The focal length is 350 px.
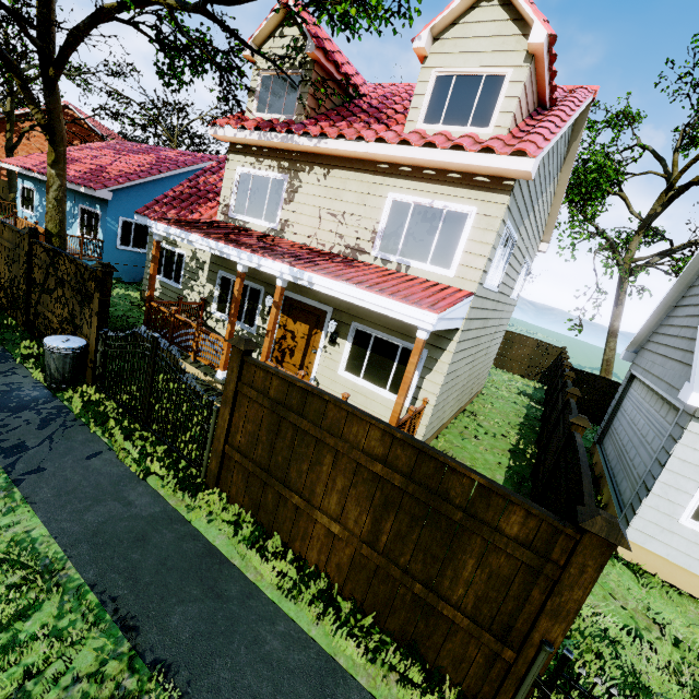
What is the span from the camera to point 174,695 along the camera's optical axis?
3078 mm

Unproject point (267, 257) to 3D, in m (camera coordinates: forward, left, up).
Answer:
(7.06, 1.67, 1.86)

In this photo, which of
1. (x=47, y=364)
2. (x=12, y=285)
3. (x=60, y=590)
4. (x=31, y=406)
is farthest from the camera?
(x=12, y=285)

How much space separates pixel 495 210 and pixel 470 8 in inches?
152

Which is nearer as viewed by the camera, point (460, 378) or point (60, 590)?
point (60, 590)

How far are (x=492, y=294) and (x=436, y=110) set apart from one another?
4.19 m

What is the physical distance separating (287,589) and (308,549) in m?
0.52

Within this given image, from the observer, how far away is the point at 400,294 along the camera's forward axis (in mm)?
6059

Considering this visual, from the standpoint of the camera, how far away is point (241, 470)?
201 inches

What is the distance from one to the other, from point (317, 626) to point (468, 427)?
306 inches

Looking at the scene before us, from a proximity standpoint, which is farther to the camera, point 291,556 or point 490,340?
point 490,340

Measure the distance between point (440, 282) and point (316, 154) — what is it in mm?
4571

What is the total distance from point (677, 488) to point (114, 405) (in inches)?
405

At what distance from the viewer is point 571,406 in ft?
23.1

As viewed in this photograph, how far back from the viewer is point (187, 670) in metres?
3.28

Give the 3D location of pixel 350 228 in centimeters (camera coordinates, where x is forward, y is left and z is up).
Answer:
(834, -1, 288)

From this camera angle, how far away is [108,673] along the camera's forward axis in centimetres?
312

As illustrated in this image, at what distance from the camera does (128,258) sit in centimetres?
1648

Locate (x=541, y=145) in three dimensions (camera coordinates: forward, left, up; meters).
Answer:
(6.12, -3.36, 3.57)

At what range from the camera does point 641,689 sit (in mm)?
4324

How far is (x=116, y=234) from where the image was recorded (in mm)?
15711

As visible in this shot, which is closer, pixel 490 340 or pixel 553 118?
pixel 553 118

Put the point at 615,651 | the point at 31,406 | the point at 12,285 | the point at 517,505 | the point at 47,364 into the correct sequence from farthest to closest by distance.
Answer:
the point at 12,285 → the point at 47,364 → the point at 31,406 → the point at 615,651 → the point at 517,505
